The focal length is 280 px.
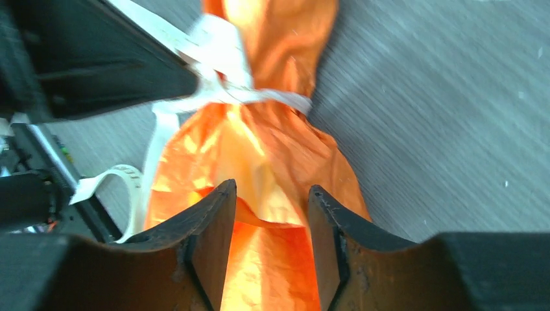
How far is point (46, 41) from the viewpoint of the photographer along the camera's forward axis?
12.7 cm

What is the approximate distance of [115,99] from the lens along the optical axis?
15.5 centimetres

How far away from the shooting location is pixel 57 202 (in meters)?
0.328

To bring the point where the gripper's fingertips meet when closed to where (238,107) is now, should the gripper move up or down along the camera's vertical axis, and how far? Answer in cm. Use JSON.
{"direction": "up", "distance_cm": 4.6}

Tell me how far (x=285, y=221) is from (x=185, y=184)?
87mm

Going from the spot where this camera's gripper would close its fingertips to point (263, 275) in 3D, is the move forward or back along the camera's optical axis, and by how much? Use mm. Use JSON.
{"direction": "forward", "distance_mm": 22}

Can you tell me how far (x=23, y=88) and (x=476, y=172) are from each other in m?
0.250

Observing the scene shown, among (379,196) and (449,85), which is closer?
(449,85)

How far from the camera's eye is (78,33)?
0.131 meters

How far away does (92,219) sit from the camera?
0.324 metres

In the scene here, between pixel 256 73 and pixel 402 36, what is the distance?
0.343 feet

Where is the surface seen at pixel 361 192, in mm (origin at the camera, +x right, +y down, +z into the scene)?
(63, 26, 207)

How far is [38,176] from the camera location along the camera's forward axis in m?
0.328

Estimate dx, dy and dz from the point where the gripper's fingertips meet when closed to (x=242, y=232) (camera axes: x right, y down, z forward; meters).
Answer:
(-0.019, 0.032, 0.032)

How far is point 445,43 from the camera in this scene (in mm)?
177

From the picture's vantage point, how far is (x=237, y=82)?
15.5 centimetres

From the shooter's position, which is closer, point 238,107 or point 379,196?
point 238,107

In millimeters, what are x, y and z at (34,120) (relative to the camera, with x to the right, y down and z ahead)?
(-115, -17, 132)

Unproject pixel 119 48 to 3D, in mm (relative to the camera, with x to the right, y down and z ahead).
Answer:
(-81, -55, 143)

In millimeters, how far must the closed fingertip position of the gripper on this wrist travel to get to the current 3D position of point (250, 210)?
31

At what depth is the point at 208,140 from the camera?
0.661ft

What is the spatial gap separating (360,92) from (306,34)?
0.059m

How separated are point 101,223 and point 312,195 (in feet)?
0.971

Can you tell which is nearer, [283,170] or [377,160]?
[283,170]

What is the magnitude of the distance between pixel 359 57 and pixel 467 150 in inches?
3.71
